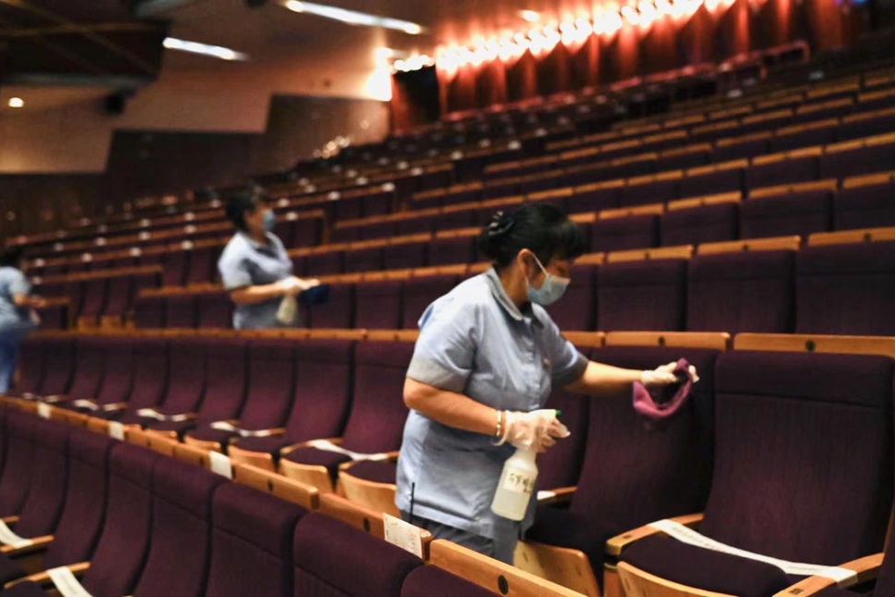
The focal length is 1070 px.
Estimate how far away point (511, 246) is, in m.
2.591
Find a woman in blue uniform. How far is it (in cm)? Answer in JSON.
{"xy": [495, 379], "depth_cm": 256.7}
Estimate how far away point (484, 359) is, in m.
2.558
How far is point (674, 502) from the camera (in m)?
2.931
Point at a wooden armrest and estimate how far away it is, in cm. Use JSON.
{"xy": [824, 582], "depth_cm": 226.5}
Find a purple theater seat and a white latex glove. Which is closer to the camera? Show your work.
Purple theater seat: pixel (627, 474), depth ≈ 305.2 cm
White latex glove: pixel (533, 429), depth ≈ 243.6 cm
Depths: 243.6 < 305.2
Closer to the camera: white latex glove
